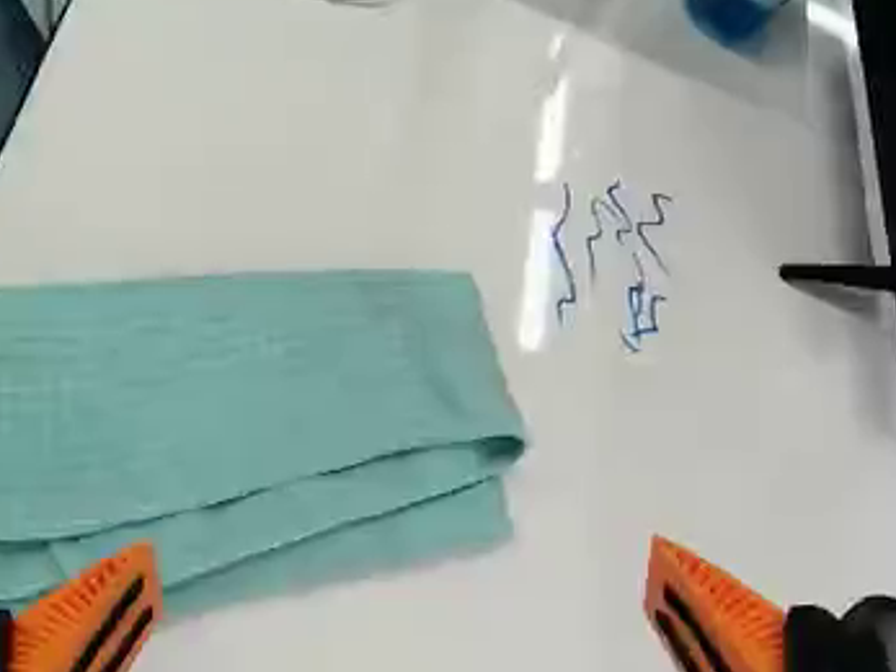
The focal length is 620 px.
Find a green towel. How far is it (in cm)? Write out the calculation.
Location: (298, 430)
Endpoints: (163, 283), (191, 608)
Size in pixels = sqrt((191 - 163)^2 + (608 - 283)^2) = 326 px
True size ≈ 13.8 cm
Distance from the camera = focal length * true size / size in pixels = 620 * 13.8 / 326 = 26.2 cm
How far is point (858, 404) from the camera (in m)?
0.385
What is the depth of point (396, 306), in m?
0.296
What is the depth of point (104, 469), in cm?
23.0
